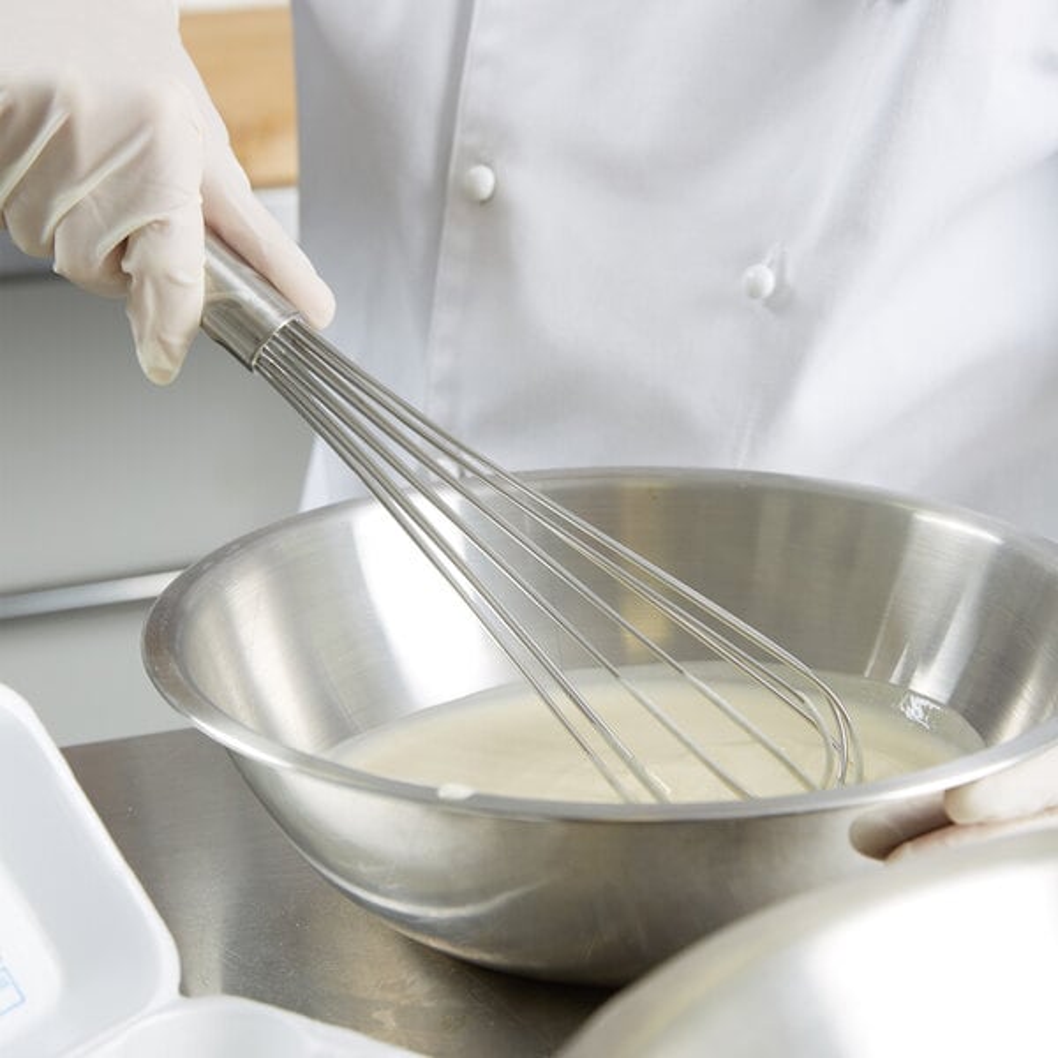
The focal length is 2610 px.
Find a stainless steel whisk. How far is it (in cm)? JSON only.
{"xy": [515, 551], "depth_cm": 80.8}
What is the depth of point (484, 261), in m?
0.909
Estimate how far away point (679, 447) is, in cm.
90.7
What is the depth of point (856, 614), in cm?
80.2
